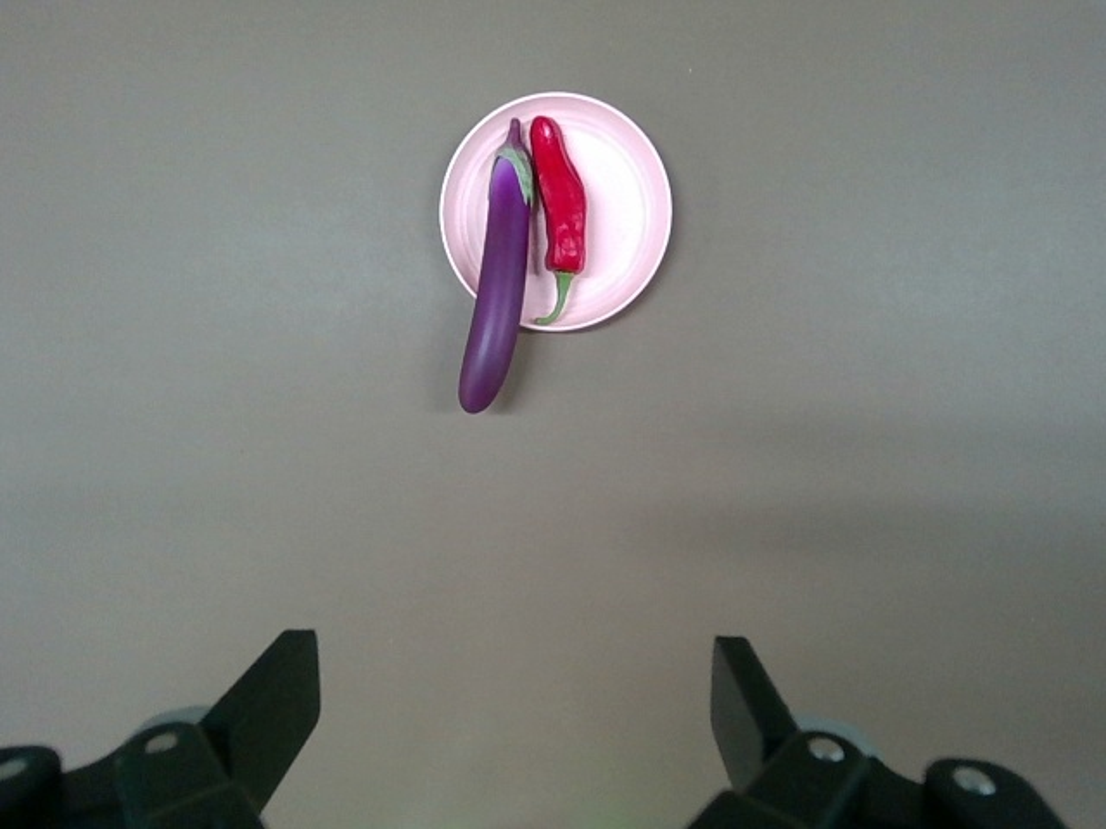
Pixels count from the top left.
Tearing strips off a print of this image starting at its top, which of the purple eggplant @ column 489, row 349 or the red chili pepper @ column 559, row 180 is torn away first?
the red chili pepper

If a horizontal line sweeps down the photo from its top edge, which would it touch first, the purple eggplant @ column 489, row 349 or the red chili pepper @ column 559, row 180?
the red chili pepper

